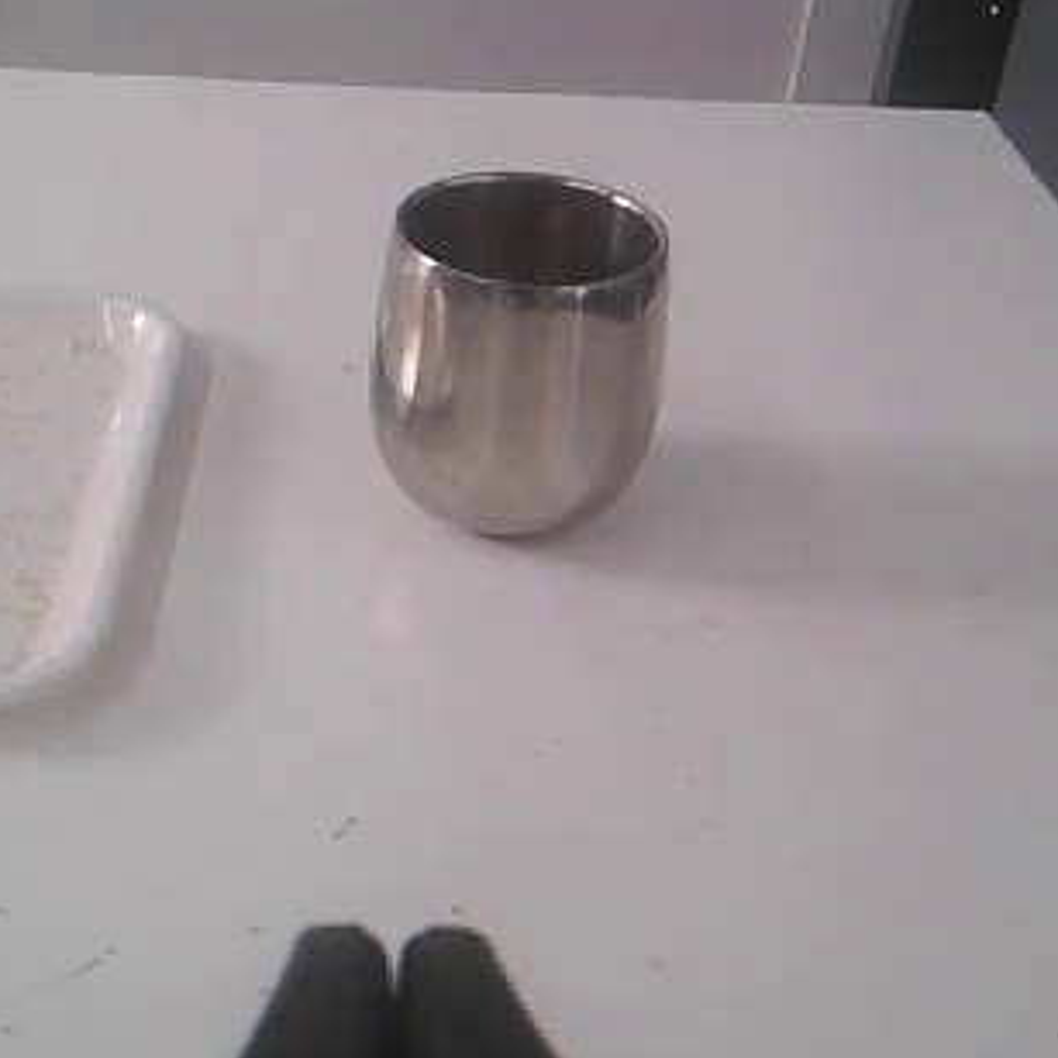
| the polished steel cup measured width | 72 mm |
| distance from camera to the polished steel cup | 453 mm |
